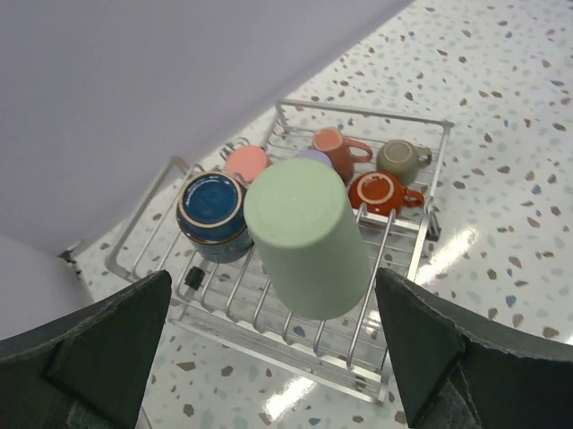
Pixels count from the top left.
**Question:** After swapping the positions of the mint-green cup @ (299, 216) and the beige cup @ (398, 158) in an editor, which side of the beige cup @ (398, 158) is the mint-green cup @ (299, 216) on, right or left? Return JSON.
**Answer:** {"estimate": "right"}

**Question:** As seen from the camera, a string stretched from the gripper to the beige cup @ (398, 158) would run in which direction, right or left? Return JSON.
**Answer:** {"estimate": "right"}

